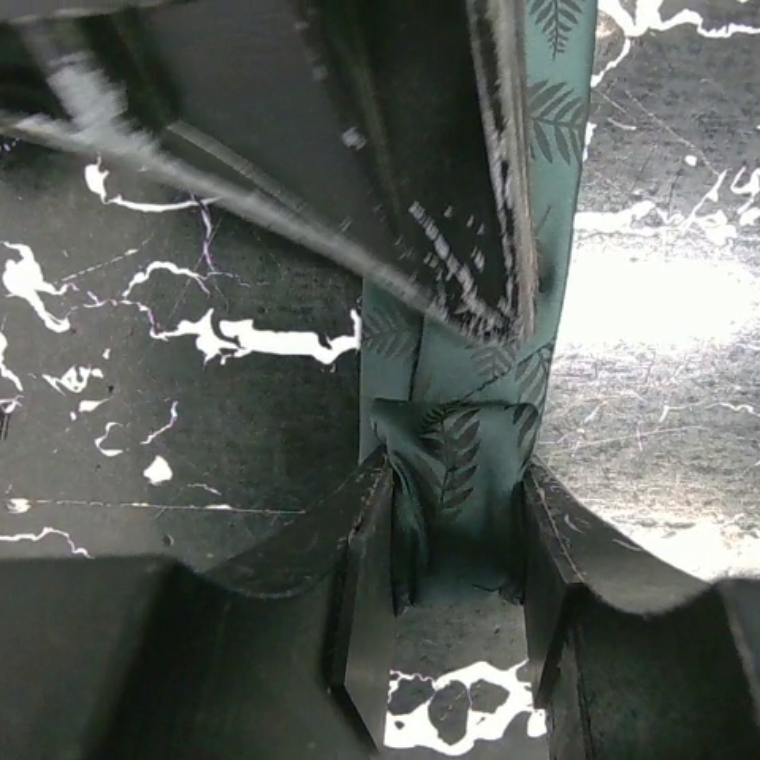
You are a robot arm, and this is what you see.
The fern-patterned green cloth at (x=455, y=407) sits 0.7 inches from the gripper's fingertips.
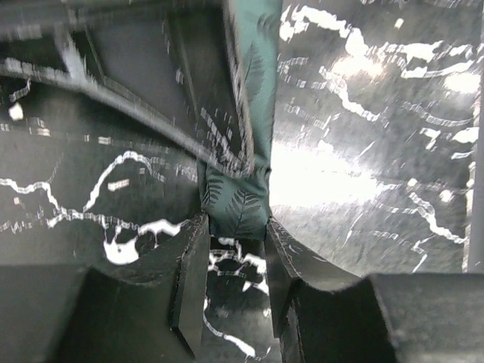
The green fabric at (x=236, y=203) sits 0.4 inches from the gripper's fingertips.
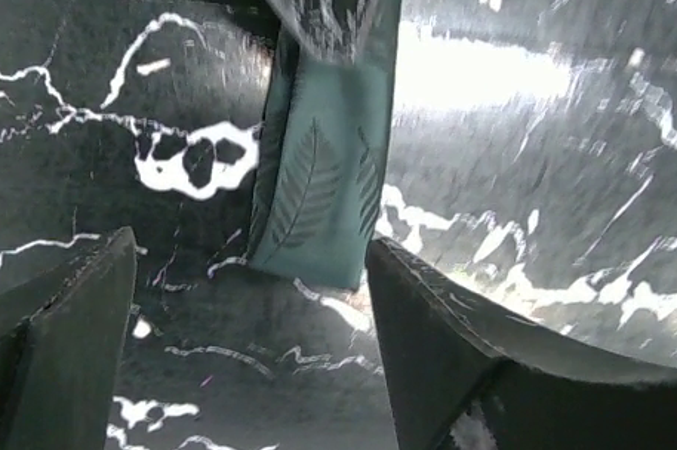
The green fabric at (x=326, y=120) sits 1.8 inches from the gripper's fingertips.
